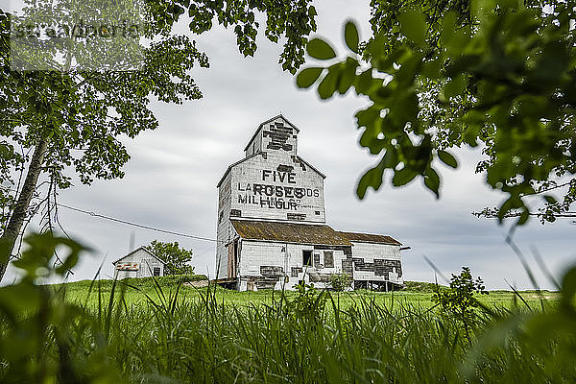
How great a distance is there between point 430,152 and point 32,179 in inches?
402

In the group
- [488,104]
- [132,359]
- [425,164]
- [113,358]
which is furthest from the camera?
[132,359]

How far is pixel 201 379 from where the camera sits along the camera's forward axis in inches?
58.6

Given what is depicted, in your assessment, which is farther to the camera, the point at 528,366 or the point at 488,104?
the point at 528,366

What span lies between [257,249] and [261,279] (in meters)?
1.60

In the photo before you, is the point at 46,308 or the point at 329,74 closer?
the point at 46,308

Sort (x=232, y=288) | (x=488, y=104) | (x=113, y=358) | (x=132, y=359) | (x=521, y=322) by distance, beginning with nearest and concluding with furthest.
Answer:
(x=521, y=322) < (x=488, y=104) < (x=113, y=358) < (x=132, y=359) < (x=232, y=288)

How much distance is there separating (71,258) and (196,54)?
9937 mm

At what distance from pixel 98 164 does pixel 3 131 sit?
137 inches

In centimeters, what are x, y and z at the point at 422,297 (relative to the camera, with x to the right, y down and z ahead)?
(509, 397, 1353)

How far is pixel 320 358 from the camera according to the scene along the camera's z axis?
1750 mm

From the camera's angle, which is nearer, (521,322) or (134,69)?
(521,322)

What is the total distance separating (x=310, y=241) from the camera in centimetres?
1962

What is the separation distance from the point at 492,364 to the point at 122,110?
1001cm

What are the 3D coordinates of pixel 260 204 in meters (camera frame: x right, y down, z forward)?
(-1.61, 0.71, 21.14)

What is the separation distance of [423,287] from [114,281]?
23.9m

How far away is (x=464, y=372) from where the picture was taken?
1.67 feet

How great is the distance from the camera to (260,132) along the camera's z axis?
22266 millimetres

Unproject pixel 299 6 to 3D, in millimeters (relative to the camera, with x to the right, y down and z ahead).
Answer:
(131, -2201, 4246)

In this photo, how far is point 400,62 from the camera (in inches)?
28.0

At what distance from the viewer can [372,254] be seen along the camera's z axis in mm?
22031

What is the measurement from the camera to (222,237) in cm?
2212

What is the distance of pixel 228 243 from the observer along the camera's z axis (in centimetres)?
2045
